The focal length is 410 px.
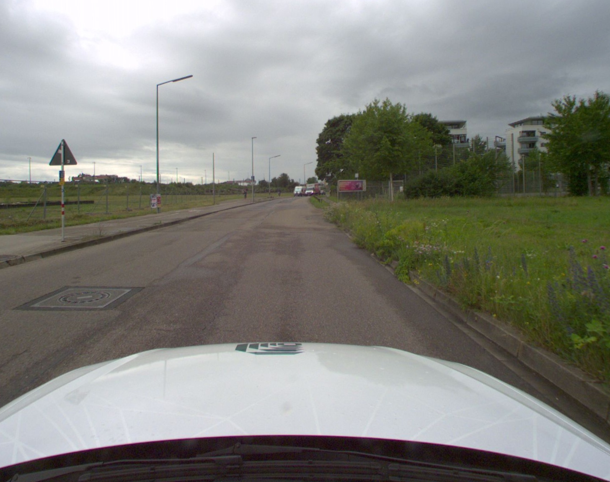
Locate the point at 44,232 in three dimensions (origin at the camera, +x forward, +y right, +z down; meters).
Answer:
(12.48, -8.51, -0.25)

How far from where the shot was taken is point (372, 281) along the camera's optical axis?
6.93 m

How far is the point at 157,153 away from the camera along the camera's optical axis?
25073 millimetres

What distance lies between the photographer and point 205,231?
14.5 meters

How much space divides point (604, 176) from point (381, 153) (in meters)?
30.5

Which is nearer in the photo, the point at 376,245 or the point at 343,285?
the point at 343,285

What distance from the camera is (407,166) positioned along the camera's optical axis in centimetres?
3508

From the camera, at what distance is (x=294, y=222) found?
18048 mm

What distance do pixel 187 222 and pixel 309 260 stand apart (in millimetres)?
11677

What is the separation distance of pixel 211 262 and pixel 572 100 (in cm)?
3903

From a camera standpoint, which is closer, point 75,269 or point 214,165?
point 75,269

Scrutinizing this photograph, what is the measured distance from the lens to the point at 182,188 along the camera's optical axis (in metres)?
51.9

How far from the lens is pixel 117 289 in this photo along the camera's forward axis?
5918 mm

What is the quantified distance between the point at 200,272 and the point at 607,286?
5732 millimetres

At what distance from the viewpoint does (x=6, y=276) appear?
6730mm

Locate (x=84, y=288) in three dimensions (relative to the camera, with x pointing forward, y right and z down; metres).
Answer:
(5.99, -3.38, 0.72)

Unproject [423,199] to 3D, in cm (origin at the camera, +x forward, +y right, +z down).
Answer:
(2700, 749, -276)

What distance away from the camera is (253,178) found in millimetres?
54358

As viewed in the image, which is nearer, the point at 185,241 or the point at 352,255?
the point at 352,255

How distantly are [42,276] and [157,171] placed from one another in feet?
64.9

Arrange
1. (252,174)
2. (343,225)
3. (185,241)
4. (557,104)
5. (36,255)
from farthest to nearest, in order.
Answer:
(252,174) → (557,104) → (343,225) → (185,241) → (36,255)

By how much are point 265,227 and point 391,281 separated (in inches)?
371

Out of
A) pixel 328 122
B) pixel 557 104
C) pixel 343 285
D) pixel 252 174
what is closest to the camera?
pixel 343 285
